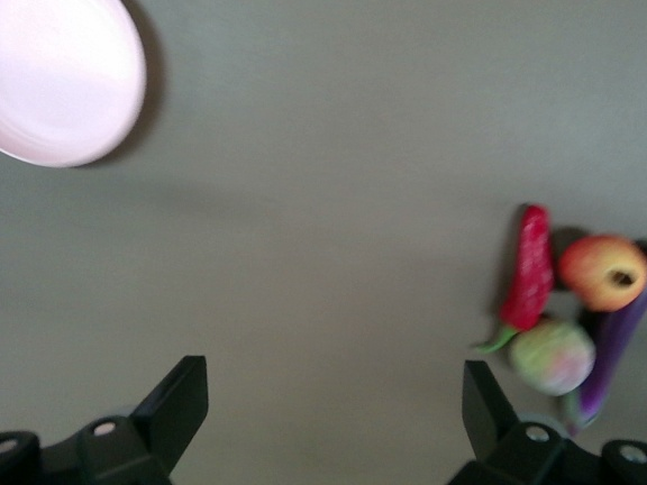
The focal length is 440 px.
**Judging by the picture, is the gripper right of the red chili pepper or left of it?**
Left.

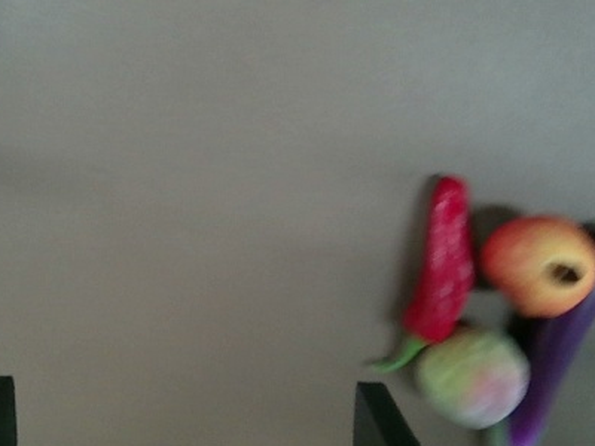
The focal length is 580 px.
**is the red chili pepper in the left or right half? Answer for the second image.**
Right.

